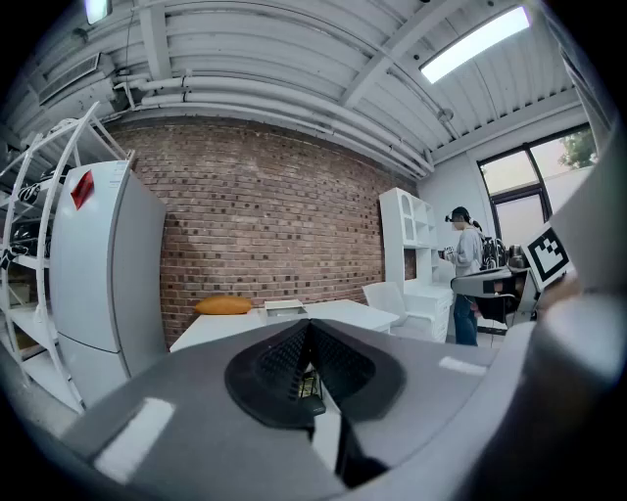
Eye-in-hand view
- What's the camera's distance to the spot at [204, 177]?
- 100.1 centimetres
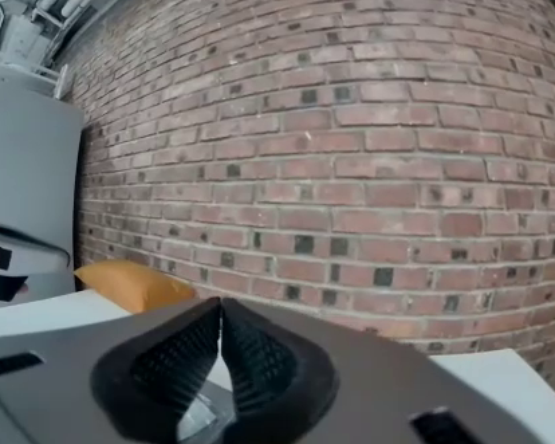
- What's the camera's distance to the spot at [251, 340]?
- 8.5 centimetres
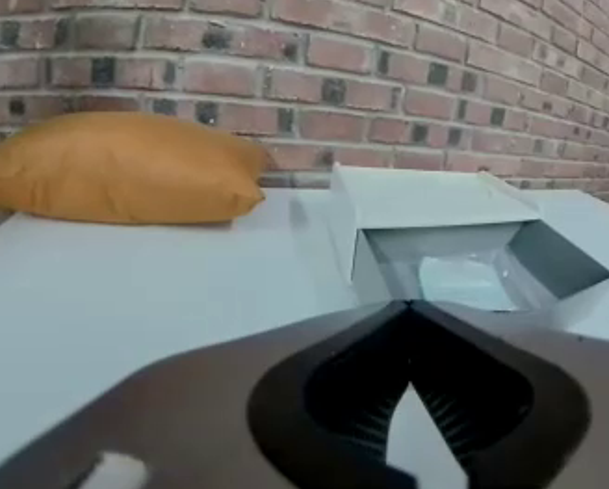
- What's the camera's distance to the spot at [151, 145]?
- 28.6 centimetres
